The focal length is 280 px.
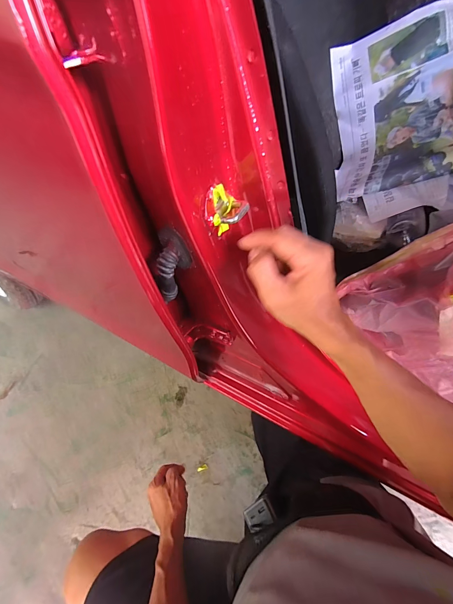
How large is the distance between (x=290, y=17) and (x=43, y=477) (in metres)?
1.189

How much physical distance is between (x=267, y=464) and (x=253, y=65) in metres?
0.726

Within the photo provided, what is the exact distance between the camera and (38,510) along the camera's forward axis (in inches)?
29.82

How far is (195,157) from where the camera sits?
0.263 m

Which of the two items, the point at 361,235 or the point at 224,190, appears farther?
the point at 361,235

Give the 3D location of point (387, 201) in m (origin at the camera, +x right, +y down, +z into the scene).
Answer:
(0.301, -0.188, 0.519)

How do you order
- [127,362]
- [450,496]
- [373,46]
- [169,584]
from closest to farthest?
[450,496] < [169,584] < [373,46] < [127,362]

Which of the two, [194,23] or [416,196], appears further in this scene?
[416,196]

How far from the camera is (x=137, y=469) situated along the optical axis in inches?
31.64

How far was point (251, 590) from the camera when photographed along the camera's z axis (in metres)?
0.337

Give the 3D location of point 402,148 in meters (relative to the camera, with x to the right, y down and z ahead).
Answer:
(0.319, -0.278, 0.505)

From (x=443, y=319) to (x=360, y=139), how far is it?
1.272 feet

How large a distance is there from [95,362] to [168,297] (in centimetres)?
79.8

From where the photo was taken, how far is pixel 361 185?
0.516 meters

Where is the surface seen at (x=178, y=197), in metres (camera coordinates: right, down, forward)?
(-0.046, -0.100, 0.268)

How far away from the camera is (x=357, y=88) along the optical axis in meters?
0.492

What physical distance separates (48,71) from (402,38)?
564mm

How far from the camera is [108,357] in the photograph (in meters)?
1.038

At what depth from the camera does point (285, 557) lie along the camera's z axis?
0.343m

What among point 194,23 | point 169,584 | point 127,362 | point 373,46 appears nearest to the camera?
point 194,23

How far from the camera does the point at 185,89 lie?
22.7 centimetres

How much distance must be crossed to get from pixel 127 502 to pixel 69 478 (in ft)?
0.624

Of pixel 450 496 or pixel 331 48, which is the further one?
pixel 331 48
